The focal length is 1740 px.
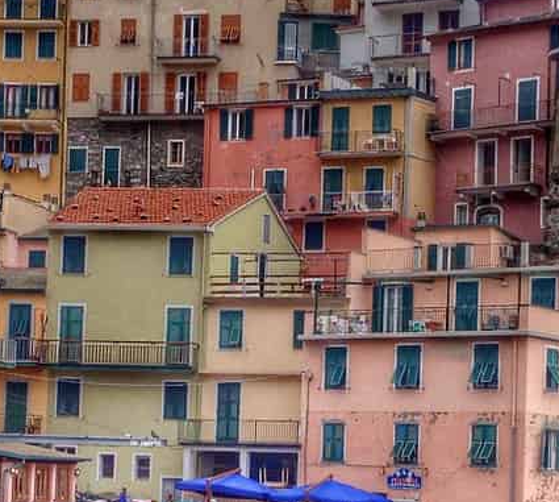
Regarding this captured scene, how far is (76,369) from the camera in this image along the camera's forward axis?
59346 mm

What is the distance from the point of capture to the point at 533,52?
67.9 m

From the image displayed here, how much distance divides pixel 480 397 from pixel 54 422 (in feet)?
49.6

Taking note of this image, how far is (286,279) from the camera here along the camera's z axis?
204 feet

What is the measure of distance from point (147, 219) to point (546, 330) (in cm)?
1500

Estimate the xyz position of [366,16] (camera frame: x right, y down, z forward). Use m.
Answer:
(3.71, -10.08, 76.59)

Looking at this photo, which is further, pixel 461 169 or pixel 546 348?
pixel 461 169

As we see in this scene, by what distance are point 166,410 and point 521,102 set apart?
62.5ft

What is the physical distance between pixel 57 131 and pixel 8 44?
16.2 feet

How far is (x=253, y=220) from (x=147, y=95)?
16.3 m

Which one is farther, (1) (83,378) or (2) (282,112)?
(2) (282,112)

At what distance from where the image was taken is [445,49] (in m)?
70.4

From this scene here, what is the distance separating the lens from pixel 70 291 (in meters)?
60.1

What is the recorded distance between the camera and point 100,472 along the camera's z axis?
191ft

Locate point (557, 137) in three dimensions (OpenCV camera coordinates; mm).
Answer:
(10304, -4185, 66457)

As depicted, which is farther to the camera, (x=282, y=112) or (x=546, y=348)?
(x=282, y=112)

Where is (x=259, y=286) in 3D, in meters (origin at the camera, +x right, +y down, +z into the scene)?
(-0.69, 1.23, 60.64)

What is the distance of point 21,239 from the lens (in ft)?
209

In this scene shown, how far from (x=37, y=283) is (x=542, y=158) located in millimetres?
20078

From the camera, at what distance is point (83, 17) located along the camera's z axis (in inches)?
3108

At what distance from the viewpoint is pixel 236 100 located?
73466 millimetres
